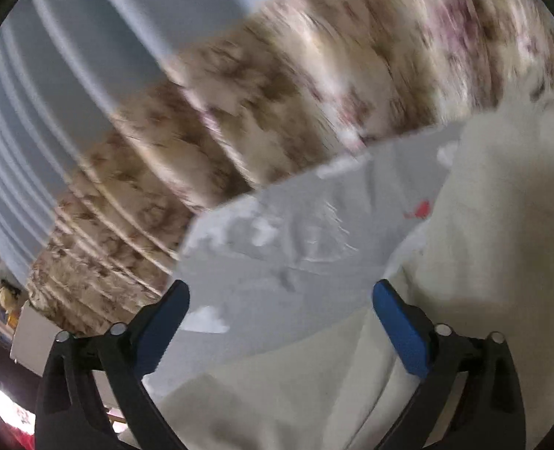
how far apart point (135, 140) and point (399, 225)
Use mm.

388 millimeters

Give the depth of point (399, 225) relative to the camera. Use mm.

194 millimeters

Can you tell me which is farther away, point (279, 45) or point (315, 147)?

Point (315, 147)

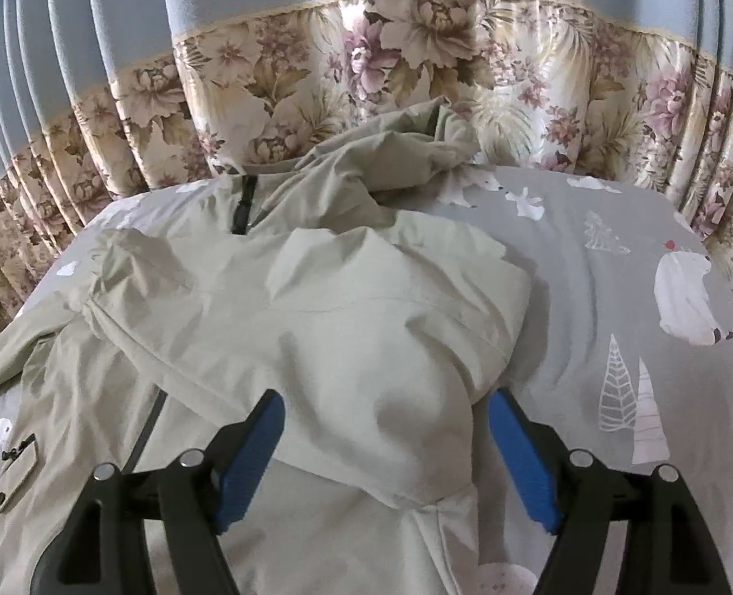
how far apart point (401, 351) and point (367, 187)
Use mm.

186 millimeters

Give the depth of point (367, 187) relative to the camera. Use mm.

297 millimeters

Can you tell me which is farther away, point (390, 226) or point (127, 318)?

Point (390, 226)

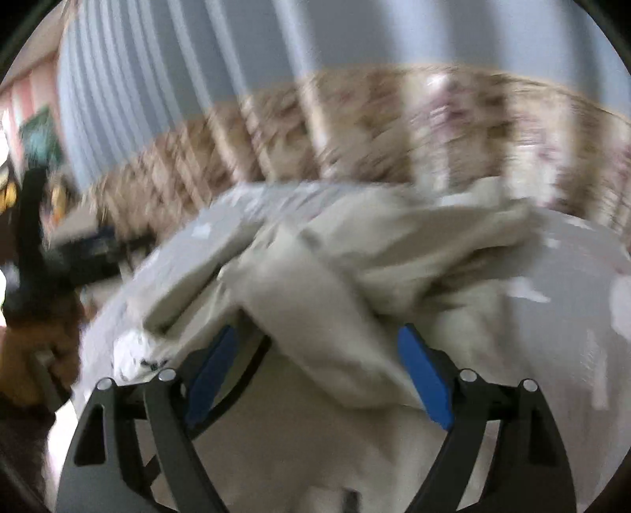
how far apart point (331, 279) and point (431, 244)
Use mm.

85 millimeters

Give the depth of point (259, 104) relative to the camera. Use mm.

485 millimeters

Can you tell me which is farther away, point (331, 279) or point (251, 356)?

Point (251, 356)

